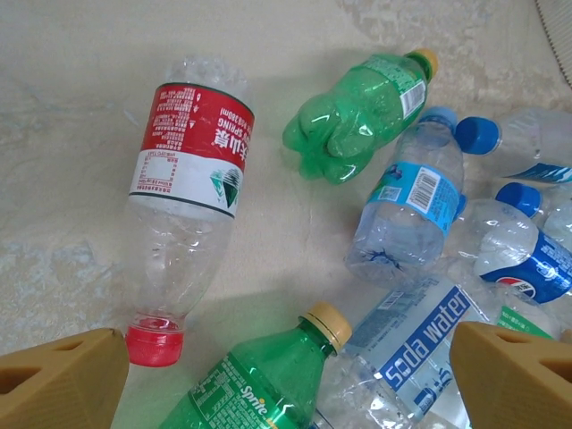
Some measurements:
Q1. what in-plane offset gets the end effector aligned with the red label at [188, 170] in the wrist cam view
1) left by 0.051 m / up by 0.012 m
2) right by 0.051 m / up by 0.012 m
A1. 1)

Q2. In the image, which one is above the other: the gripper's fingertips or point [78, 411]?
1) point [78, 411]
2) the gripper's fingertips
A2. 2)

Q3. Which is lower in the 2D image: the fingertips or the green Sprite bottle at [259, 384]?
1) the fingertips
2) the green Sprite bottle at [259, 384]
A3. 2)

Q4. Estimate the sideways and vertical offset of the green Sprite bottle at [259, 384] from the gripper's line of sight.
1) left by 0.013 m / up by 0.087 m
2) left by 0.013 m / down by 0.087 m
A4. 2)

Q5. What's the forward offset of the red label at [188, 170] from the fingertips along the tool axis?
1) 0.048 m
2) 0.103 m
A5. 2)

